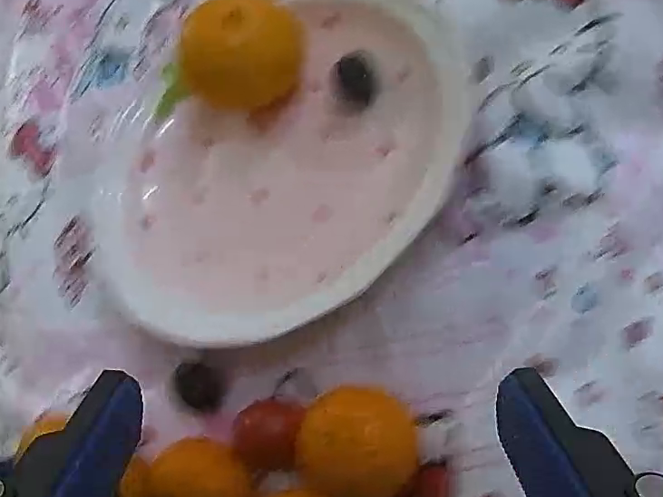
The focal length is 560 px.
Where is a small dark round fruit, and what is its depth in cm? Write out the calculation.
Pixel: (353, 75)
Edges: (346, 53), (364, 108)
Span in pixels = √((364 − 346)² + (108 − 53)²) = 58 px
Real span ≈ 2.7 cm
Depth = focal length × real span / span in pixels = 560 × 2.7 / 58 = 26.1 cm
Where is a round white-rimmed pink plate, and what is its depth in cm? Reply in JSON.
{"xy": [238, 227], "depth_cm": 26.4}
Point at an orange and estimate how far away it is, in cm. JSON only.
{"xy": [358, 435], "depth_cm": 17.1}
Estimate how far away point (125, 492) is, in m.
0.194
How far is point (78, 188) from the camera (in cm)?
32.0
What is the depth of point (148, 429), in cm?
24.3
